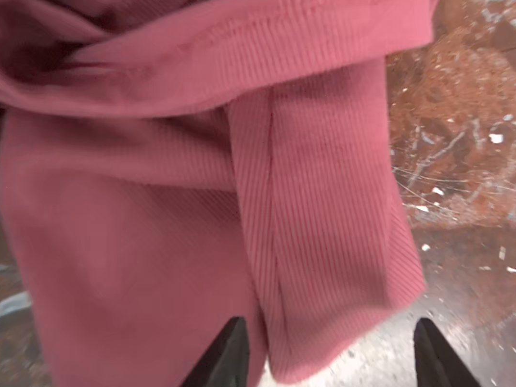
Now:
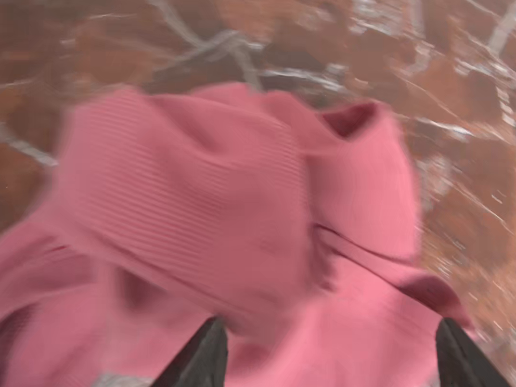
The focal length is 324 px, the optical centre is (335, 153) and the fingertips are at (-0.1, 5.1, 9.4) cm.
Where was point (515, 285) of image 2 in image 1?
[464, 60]
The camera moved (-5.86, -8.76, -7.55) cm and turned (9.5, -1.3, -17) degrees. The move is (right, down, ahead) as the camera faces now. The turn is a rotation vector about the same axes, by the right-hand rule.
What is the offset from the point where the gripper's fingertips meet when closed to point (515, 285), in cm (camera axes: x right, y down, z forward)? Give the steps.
In image 1: (464, 60)
Lens distortion: small, but non-square pixels can throw off triangulation
Depth ~ 24.4 cm
Right of the camera ~ 13.6 cm
Down from the camera ~ 9.3 cm
From the fingertips = (right, down, depth) - fingertips = (13.6, 9.3, 24.4) - (-0.1, 5.1, 9.4) = (13.7, 4.2, 15.0) cm
Would the fingertips close on that exact spot? no
